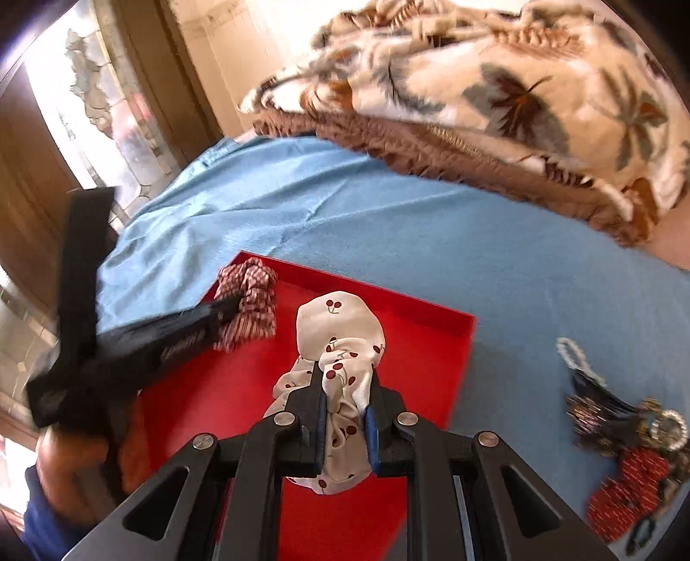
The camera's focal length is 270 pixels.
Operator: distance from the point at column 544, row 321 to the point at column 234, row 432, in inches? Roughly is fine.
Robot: That's roughly 11 in.
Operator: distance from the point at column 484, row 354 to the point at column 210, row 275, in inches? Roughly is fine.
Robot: That's roughly 12 in.
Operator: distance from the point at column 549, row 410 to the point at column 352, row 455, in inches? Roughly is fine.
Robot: That's roughly 7 in.
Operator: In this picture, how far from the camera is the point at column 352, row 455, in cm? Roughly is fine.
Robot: Somewhere near 9 cm.
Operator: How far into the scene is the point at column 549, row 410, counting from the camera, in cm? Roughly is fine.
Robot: The camera is 15 cm from the point at column 549, row 410.
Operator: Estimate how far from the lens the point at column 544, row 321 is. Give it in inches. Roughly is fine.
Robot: The depth is 8 in.
